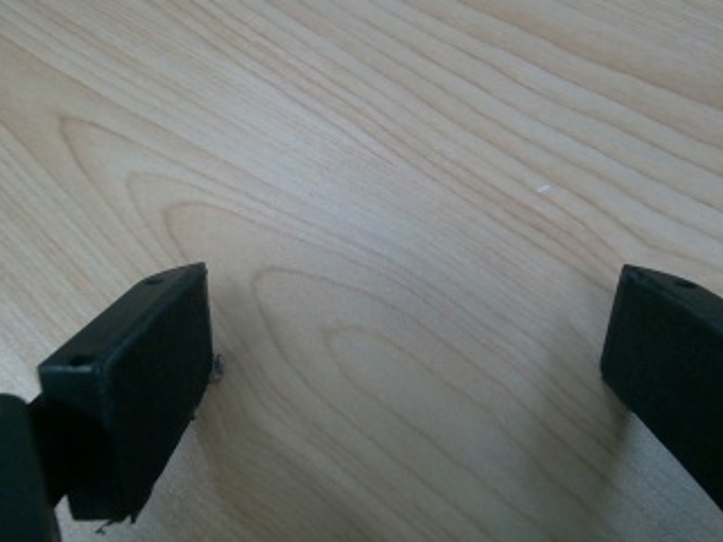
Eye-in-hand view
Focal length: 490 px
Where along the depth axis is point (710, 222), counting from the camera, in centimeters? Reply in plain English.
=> The camera sees point (710, 222) at a depth of 11.8 centimeters.
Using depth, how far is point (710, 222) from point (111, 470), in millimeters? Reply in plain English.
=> Going straight from point (710, 222) to point (111, 470) covers 134 millimeters.
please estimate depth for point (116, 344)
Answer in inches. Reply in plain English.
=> Point (116, 344) sits 2.5 inches from the camera.
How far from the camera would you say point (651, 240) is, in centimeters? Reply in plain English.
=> The distance between the lens and point (651, 240) is 11.5 centimeters.
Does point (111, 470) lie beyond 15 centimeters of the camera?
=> No
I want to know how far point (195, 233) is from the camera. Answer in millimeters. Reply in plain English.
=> Point (195, 233) is at a depth of 116 millimeters.
